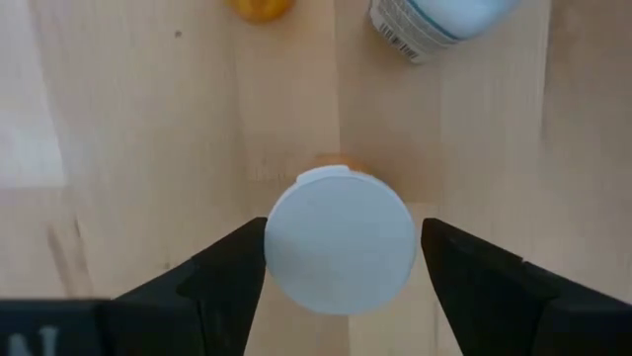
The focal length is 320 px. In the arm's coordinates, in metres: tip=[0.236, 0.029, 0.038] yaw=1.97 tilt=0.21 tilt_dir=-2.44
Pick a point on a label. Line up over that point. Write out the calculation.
Label: pixel (432, 26)
Spot straight below the gripper: (346, 234)
Gap right in the picture ≈ 0.024 m
Gap up in the picture ≈ 0.066 m
Picture right, in the arm's axes = (cos(yaw), sin(yaw)) = (cos(1.97), sin(1.97)) = (-0.389, 0.921)
Picture up, in the arm's axes = (-sin(yaw), cos(yaw)) = (-0.921, -0.389)
Move = gap right * picture right + gap up * picture up = 0.024 * (-0.389, 0.921) + 0.066 * (-0.921, -0.389) = (-0.070, -0.004) m
Target = tip + move = (0.236, 0.029) + (-0.070, -0.004) = (0.166, 0.025) m
Distance to move = sqrt((-0.070)^2 + (-0.004)^2) = 0.070 m
Lined up before moving (within 0.02 m)? 0.070 >= 0.02, so no
